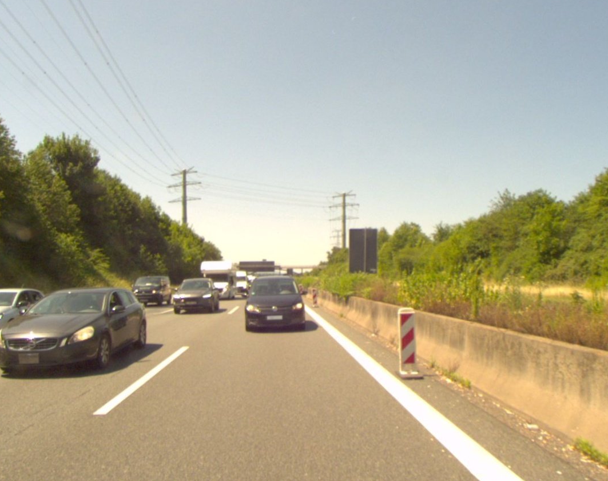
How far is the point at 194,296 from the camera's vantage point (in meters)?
23.7

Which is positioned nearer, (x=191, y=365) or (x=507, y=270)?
(x=191, y=365)

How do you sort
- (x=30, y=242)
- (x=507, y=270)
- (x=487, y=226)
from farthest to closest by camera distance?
(x=487, y=226)
(x=507, y=270)
(x=30, y=242)

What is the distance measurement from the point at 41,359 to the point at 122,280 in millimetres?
49184

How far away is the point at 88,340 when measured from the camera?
8.59m

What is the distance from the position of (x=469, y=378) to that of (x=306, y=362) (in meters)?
3.67

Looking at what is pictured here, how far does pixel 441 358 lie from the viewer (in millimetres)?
8036

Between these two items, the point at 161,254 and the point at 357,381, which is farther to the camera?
the point at 161,254

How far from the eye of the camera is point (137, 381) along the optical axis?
8.40m

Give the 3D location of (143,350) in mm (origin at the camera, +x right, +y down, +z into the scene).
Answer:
(-3713, 2555, 11591)

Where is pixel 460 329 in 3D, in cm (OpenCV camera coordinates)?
(234, 138, 795)

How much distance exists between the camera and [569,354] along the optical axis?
16.7 feet

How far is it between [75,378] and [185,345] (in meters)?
4.31

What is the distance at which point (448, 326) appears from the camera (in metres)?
8.36

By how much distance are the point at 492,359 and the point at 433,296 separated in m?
4.24

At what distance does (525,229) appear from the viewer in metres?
57.5

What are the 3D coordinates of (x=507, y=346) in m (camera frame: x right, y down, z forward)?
(2.34, 1.26, 6.11)

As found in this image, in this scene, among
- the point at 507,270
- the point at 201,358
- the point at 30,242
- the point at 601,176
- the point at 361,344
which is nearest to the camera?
the point at 201,358

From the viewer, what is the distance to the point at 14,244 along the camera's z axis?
39.4 metres

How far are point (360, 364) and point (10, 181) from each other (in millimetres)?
32243

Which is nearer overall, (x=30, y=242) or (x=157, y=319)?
(x=157, y=319)

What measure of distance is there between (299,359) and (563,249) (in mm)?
46241

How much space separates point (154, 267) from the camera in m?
76.2
